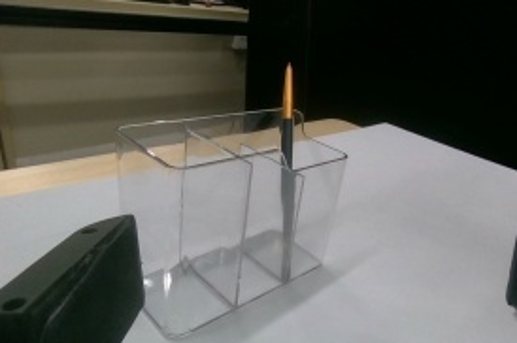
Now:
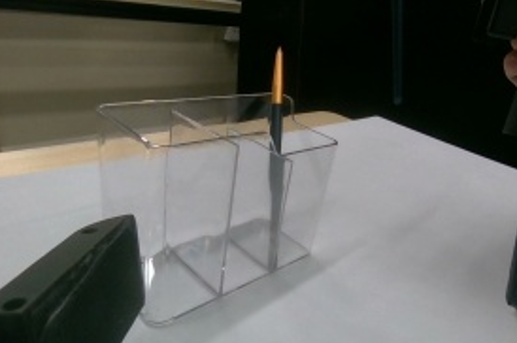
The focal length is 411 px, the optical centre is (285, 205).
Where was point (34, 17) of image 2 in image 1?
[47, 32]
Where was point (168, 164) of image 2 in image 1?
[184, 180]
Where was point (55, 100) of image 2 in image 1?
[68, 112]
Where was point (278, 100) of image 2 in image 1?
[288, 115]
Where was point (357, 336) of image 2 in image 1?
out of view
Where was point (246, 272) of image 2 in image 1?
[260, 284]
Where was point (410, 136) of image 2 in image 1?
[419, 142]
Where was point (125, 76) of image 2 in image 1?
[135, 86]
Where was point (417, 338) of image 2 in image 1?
out of view
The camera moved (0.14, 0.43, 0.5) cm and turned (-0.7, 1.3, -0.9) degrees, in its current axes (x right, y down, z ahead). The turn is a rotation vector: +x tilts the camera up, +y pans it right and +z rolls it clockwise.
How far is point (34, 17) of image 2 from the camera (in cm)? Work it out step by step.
Match in image 1: (47, 32)
Lens distortion: small
Without the rotation = (47, 32) rotated by (0.7, -1.3, 0.9) degrees = (36, 20)
Shift in y = 20 − 17 = 3 px, too small to triangulate
Depth by eye ≈ 125.1 cm
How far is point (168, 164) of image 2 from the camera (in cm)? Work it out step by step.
Match in image 1: (184, 180)
Lens distortion: small
Without the rotation = (184, 180) rotated by (0.7, -1.3, 0.9) degrees = (174, 173)
Shift in y = 173 − 164 = 9 px, too small to triangulate
Depth by eye ≈ 16.8 cm
